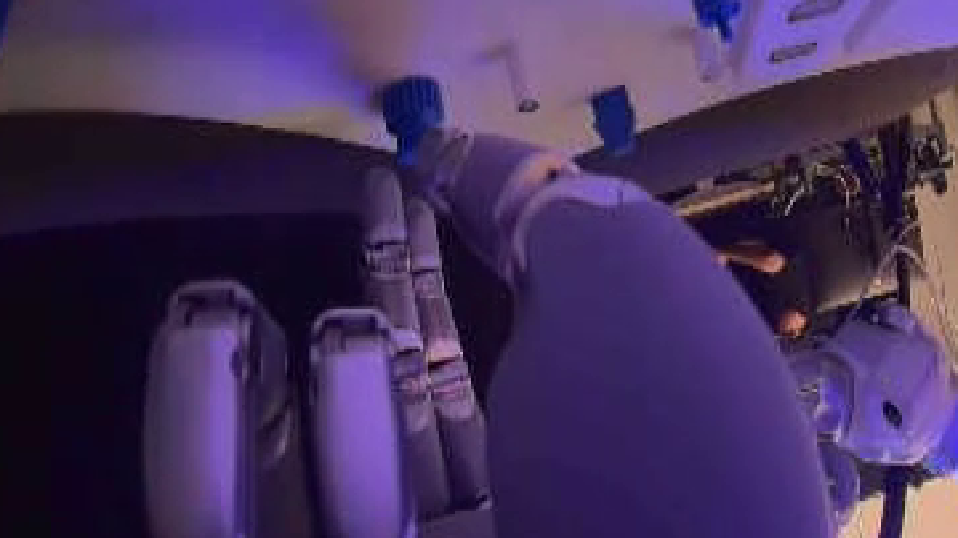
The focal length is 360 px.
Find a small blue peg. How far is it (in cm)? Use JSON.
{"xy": [413, 102], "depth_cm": 11.3}
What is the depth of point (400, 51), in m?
0.10
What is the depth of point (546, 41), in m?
0.11
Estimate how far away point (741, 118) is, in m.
0.25
